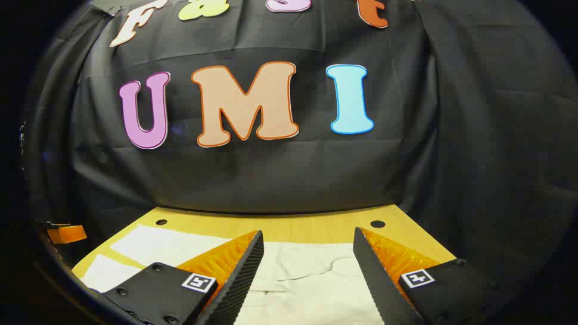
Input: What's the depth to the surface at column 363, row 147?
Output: 62.6 cm
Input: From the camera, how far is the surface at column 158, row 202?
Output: 67.2 cm
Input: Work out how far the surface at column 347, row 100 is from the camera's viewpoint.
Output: 59.2 cm
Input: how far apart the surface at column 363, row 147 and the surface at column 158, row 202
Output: 86.7 cm
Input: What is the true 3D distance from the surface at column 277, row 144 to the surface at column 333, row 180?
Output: 24.0 cm
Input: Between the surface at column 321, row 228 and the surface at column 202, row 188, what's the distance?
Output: 44.5 cm
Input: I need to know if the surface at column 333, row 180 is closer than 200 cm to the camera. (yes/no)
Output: yes
